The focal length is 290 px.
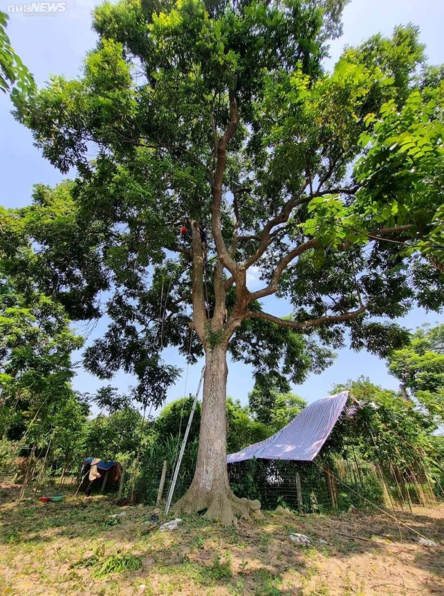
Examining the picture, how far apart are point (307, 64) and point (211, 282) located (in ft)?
21.0

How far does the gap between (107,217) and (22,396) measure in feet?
23.3

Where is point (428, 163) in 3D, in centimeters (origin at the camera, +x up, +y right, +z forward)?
(88, 134, 188)

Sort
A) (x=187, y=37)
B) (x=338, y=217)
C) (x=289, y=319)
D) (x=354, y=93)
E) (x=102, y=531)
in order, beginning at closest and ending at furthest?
1. (x=338, y=217)
2. (x=102, y=531)
3. (x=354, y=93)
4. (x=187, y=37)
5. (x=289, y=319)

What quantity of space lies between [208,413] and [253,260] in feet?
12.2

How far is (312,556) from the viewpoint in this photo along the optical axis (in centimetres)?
361

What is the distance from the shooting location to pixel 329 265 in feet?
26.9

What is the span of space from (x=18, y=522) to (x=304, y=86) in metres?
9.57

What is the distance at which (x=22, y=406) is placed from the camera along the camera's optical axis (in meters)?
12.6

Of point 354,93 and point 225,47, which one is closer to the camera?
point 354,93

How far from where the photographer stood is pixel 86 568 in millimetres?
3119

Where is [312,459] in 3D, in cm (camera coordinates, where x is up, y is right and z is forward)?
(-394, 220, 702)

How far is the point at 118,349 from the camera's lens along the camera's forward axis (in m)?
10.2

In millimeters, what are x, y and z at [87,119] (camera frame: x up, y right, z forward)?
(3807, -2855, 6125)

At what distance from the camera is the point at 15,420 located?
8844mm

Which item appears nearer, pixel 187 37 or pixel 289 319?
pixel 187 37

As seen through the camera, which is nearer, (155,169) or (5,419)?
(155,169)

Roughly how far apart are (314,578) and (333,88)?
7.25m

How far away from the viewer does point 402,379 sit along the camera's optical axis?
20891 millimetres

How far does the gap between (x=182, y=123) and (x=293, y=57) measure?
3158mm

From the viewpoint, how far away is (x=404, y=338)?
823 cm

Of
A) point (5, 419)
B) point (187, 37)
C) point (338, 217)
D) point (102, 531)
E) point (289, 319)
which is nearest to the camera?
point (338, 217)

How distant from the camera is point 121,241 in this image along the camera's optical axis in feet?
26.7
